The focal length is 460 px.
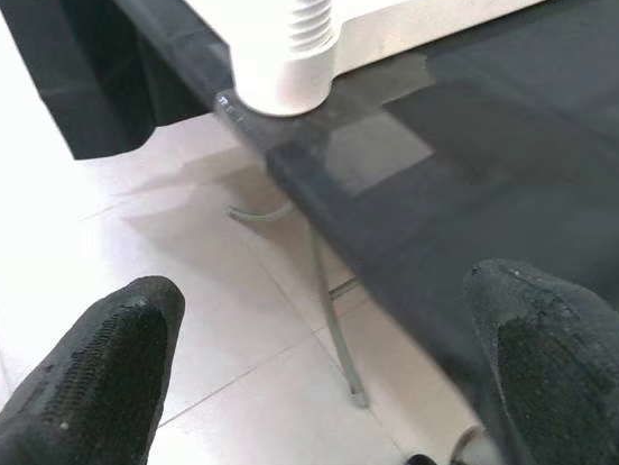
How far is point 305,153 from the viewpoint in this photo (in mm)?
270

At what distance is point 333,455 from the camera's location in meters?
0.741

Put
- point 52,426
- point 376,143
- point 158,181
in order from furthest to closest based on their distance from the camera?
point 158,181 > point 376,143 > point 52,426

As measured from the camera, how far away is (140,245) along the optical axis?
3.056 feet

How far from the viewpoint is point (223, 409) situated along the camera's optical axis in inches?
30.25

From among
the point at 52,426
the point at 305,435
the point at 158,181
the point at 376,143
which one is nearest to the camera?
the point at 52,426

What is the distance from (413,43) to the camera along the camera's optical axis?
1.111 ft

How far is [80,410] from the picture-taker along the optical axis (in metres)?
0.061

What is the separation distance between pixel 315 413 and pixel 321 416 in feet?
0.034

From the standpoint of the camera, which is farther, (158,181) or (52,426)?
(158,181)

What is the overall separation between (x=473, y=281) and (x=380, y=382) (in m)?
0.760

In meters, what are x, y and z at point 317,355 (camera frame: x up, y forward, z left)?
(-0.226, 0.828, -0.016)

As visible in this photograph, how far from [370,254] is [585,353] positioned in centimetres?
16.3

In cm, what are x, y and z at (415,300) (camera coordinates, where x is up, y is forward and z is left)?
(-3.2, 21.3, -5.0)

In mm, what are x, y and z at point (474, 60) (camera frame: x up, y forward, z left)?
(127, 337, -122)

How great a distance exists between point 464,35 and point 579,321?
1.129ft

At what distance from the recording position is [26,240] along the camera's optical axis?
93.3 centimetres

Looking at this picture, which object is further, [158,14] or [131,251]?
[131,251]

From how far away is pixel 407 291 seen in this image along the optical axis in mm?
216

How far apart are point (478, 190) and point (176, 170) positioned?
91.8 cm

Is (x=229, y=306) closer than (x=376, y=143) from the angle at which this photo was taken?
No

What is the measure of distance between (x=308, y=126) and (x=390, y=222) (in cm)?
8.6

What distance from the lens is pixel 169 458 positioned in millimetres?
717
